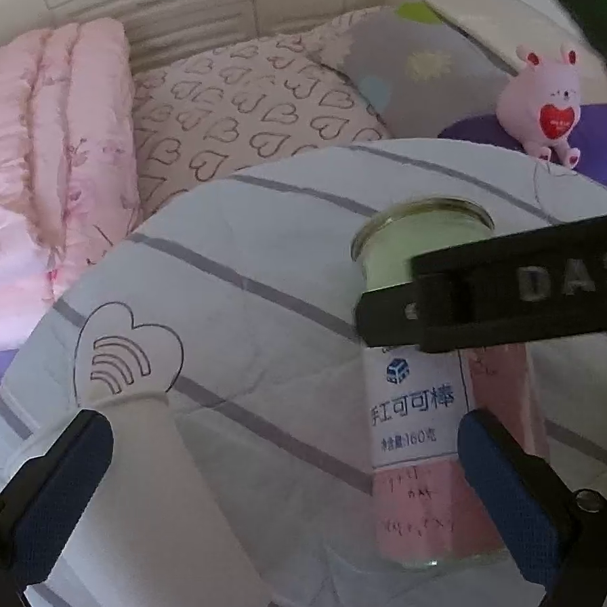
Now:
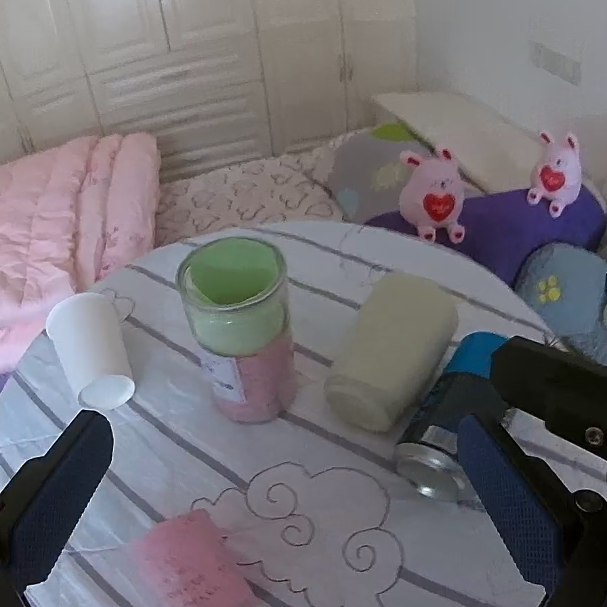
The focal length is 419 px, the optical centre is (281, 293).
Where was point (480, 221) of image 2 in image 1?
[585, 142]
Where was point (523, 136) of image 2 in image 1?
[563, 35]
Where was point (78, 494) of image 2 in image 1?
on the gripper
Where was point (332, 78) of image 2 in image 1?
out of view
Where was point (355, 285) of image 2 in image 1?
hidden
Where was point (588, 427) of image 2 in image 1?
on the gripper
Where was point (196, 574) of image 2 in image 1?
out of view
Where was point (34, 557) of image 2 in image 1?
on the gripper
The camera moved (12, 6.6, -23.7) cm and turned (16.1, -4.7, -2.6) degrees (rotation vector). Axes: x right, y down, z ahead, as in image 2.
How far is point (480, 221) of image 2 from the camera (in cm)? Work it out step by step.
Same point in image 1: (585, 142)
Lens distortion: too large to triangulate
Depth by eye ≈ 70.6 cm
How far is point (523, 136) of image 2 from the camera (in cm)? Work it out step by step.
Same point in image 1: (563, 35)
Lens distortion: too large to triangulate
Depth by eye ≈ 121.6 cm
